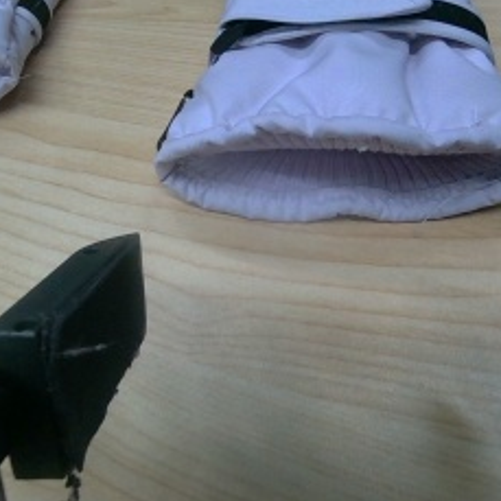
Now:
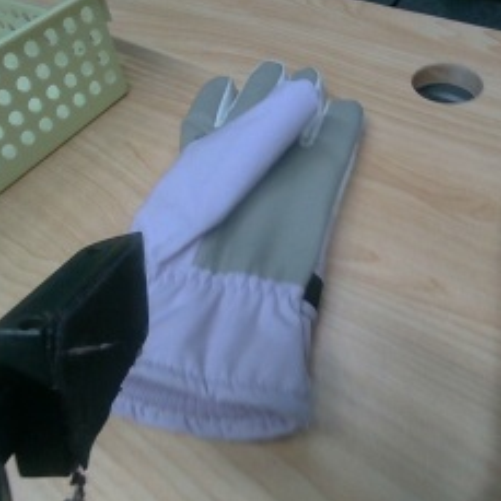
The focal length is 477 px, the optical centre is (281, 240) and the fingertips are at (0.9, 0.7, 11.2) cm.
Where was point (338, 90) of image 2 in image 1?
out of view
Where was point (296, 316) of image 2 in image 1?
[4, 7]
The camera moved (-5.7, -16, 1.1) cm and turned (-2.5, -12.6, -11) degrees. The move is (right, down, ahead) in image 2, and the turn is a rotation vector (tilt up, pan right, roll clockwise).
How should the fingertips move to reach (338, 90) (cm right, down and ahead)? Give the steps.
In image 1: out of view, so can't triangulate
Estimated depth ≈ 34.4 cm
Right of the camera = (x - centre x) * depth / focal length = (338 - 281) * 34.4 / 477 = 4.1 cm
Down from the camera = (y - centre y) * depth / focal length = (90 - 240) * 34.4 / 477 = -10.8 cm
Offset = (right, down, depth) - fingertips = (4.1, -10.8, 34.4) - (0.9, 0.7, 11.2) = (3.2, -11.5, 23.2) cm
Between the fingers? no
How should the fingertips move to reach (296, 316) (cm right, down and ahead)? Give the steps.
In image 1: (4, 7)
Lens distortion: small
Corrected for the turn = (4, 7) rotated by (2.5, 12.6, 11) degrees = (171, -34)
Parallax in y = -34 - 316 = -350 px
Pixels from centre = -34 - 240 = -274 px
Depth = (focal length * move down - pixels from centre * move ahead) / parallax = (477 * (-16) - (-274) * 1.1) / (-350) = (-7632 - (-301.4)) / (-350) = -7330.6 / (-350) = 20.9 cm
Right of the camera = (x - centre x) * depth / focal length = (296 - 281) * 20.9 / 477 = 0.7 cm
Down from the camera = (y - centre y) * depth / focal length = (316 - 240) * 20.9 / 477 = 3.3 cm
Offset = (right, down, depth) - fingertips = (0.7, 3.3, 20.9) - (0.9, 0.7, 11.2) = (-0.2, 2.6, 9.7) cm
Between the fingers? no
